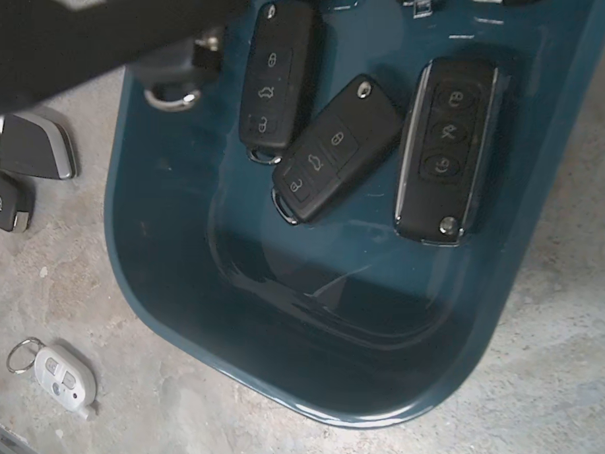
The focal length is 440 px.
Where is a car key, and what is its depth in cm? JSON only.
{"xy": [280, 59], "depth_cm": 21.2}
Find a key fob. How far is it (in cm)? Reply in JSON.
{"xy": [341, 147], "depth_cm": 20.0}
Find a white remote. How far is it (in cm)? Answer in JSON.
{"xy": [64, 375], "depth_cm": 31.1}
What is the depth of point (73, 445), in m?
0.326
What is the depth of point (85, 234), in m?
0.310
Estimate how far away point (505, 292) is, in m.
0.127
